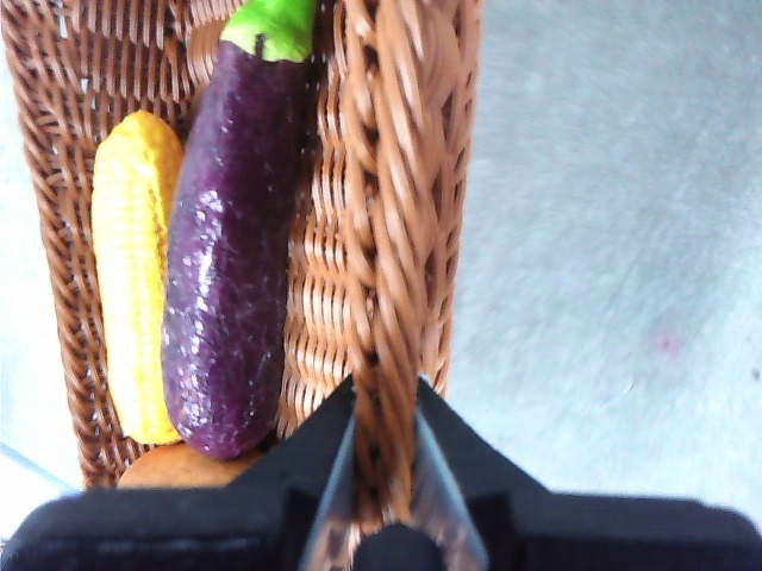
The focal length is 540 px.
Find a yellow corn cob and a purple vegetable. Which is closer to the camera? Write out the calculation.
Yellow corn cob: at (135, 273), depth ~ 20.1 cm
Purple vegetable: at (226, 297), depth ~ 17.3 cm
Compare the depths: 17.3 < 20.1
Answer: purple vegetable
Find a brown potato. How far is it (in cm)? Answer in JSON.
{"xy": [179, 465], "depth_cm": 20.8}
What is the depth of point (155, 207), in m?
0.20
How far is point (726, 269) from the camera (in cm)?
24.3
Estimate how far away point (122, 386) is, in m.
0.21
